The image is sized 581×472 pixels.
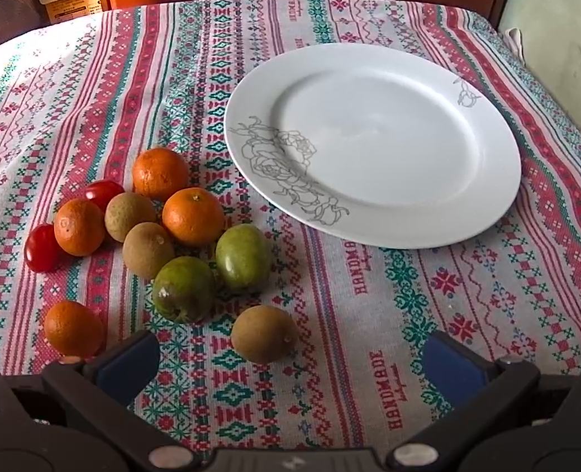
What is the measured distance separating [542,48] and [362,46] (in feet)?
0.658

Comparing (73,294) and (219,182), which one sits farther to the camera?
(219,182)

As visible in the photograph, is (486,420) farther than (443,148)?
No

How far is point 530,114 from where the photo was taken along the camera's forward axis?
29.0 centimetres

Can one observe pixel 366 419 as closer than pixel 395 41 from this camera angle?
Yes

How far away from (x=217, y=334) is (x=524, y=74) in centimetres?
34.9

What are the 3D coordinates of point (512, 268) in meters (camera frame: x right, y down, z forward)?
(0.129, 0.019, 0.216)

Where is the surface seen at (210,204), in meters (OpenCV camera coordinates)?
(-0.041, -0.016, 0.209)

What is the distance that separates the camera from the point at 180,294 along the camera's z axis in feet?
0.578

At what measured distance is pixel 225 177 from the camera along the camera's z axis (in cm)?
24.5

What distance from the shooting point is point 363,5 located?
0.371 meters

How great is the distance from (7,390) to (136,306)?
0.441 feet

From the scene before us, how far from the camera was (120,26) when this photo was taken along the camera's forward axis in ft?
1.122

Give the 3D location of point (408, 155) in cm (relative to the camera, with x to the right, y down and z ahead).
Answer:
(7.6, -5.2, 26.0)

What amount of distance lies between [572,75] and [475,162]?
0.176 m

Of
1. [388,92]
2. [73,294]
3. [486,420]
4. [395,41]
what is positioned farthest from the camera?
[395,41]

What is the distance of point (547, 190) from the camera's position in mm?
244

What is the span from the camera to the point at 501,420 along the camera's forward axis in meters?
0.065

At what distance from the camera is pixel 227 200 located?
0.237m

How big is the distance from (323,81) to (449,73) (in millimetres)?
105

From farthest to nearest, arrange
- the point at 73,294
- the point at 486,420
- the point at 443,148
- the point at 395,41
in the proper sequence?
the point at 395,41 > the point at 443,148 > the point at 73,294 > the point at 486,420

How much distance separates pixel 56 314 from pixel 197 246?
0.078 meters

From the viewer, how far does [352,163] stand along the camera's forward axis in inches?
9.94
